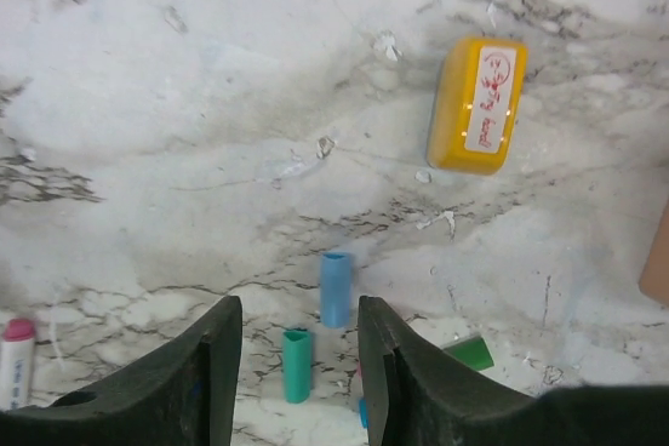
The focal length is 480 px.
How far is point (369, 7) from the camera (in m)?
0.182
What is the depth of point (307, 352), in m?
0.206
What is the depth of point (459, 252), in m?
0.197
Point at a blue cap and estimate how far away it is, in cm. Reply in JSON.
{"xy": [335, 290], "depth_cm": 19.7}
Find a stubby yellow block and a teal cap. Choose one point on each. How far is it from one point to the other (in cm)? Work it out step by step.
Stubby yellow block: pixel (478, 104), depth ≈ 13.6 cm
Teal cap: pixel (297, 365), depth ≈ 20.6 cm
Offset across the image ≈ 10.7 cm
Depth offset = 20.6 - 13.6 = 7.0 cm
Straight-line distance = sqrt(offset across the image^2 + depth offset^2) = sqrt(10.7^2 + 7.0^2) = 12.8 cm
